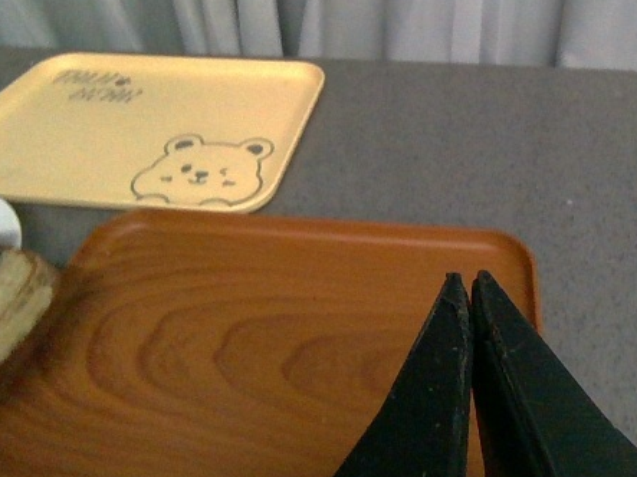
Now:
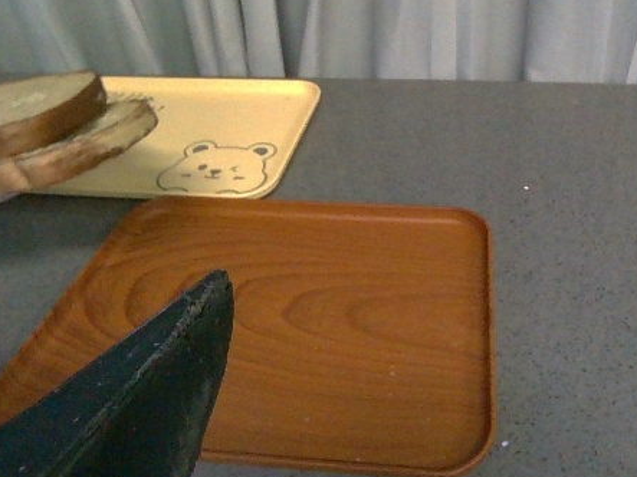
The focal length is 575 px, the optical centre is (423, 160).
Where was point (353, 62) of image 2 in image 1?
[361, 38]
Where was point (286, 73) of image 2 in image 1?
[284, 52]
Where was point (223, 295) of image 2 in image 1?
on the gripper
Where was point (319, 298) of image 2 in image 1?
[328, 348]
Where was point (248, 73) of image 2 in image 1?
[240, 51]
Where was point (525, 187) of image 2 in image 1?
[569, 201]
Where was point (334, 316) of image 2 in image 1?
[346, 375]
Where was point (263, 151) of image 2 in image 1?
[258, 149]
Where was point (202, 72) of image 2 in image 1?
[187, 49]
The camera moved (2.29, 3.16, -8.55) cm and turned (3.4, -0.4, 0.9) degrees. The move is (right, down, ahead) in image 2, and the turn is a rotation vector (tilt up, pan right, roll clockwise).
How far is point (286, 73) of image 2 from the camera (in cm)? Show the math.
In image 1: (284, 52)
Lens distortion: small
With the camera's turn undone = (284, 52) rotated by (-3.4, 0.4, -0.9) degrees = (288, 89)
Shift in y = 89 - 73 = 16 px
Pixels from centre = 89 - 160 = -71 px
Depth = (focal length * move down - pixels from centre * move ahead) / shift = (575 * 3.16 - (-71) * (-8.55)) / 16 = (1817 - 607.05) / 16 = 1209.95 / 16 = 75.6 cm
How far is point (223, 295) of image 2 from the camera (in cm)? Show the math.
In image 1: it moves with the camera, so can't triangulate
Depth: about 9.5 cm
